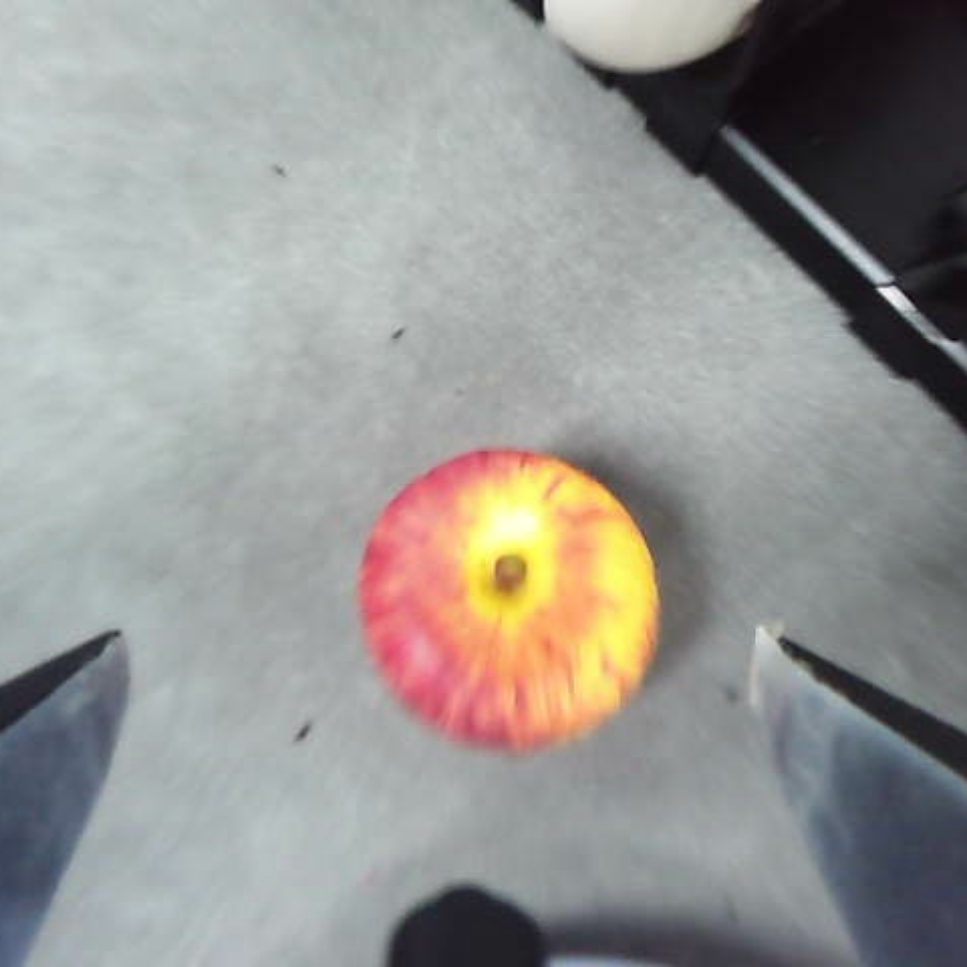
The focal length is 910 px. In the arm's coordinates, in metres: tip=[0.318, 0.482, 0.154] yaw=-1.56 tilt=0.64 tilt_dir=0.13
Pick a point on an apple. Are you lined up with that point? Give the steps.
Apple: pixel (512, 597)
Where the gripper would land if lowered vertically: (476, 678)
Gap right in the picture ≈ 0.008 m
Gap up in the picture ≈ 0.018 m
Picture right, in the arm's axes = (cos(yaw), sin(yaw)) = (cos(-1.56), sin(-1.56)) = (0.011, -1.000)
Picture up, in the arm's axes = (-sin(yaw), cos(yaw)) = (1.000, 0.011)
Move = gap right · picture right + gap up · picture up = 0.008 · (0.011, -1.000) + 0.018 · (1.000, 0.011) = (0.018, -0.008) m
Goal = tip + move = (0.318, 0.482) + (0.018, -0.008) = (0.336, 0.474) m
Distance to move = √(0.018² + (-0.008)²) = 0.01970 m
Lined up (within 0.02 m)? 0.01970 < 0.02, so yes
